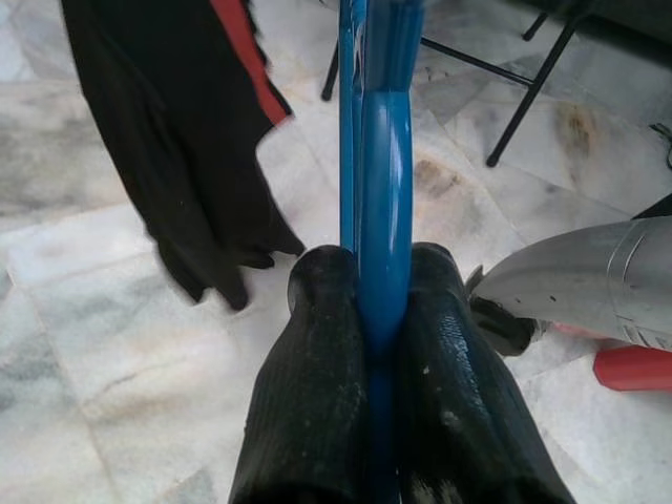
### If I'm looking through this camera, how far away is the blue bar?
approximately 71 mm

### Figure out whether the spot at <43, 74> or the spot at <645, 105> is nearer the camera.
the spot at <43, 74>

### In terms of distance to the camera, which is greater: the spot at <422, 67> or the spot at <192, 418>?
the spot at <422, 67>

